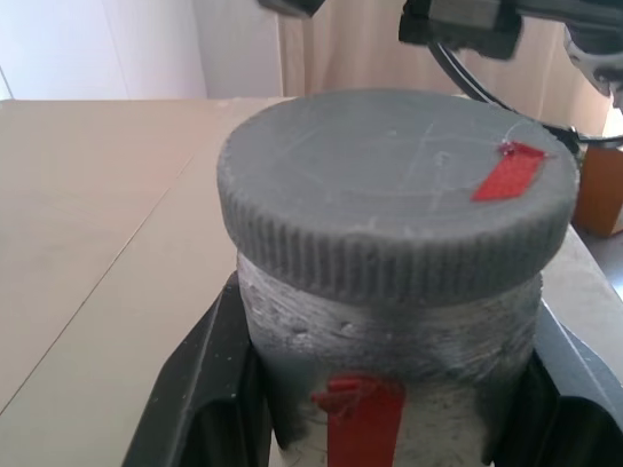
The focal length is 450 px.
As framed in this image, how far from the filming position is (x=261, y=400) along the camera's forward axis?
0.224 feet

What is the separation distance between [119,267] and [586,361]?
370mm

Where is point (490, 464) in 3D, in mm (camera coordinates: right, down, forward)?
(30, 38, 72)

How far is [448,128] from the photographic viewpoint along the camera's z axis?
6.5 cm

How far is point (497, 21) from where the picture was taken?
106 mm

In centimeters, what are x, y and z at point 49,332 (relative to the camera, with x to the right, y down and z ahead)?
(-18.4, 7.0, 31.7)

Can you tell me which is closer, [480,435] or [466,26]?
[480,435]

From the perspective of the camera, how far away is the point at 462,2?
0.11m

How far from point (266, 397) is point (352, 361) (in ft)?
0.07

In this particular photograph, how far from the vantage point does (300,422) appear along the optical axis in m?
0.07

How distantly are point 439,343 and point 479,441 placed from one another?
22 millimetres

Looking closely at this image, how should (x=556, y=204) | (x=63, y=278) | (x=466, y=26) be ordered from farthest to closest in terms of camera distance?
1. (x=63, y=278)
2. (x=466, y=26)
3. (x=556, y=204)

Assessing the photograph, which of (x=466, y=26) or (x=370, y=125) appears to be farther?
(x=466, y=26)

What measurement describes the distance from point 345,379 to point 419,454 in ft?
0.06

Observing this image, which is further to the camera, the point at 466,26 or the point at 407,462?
the point at 466,26

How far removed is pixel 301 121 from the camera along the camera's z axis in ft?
0.22

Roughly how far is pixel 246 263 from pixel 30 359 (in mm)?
304

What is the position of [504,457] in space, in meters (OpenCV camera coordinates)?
(0.030, 0.035, 0.069)

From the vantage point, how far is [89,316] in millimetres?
328

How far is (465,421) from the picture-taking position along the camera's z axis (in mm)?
61

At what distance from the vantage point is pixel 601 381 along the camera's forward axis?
60mm

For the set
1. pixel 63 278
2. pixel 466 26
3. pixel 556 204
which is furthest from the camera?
pixel 63 278
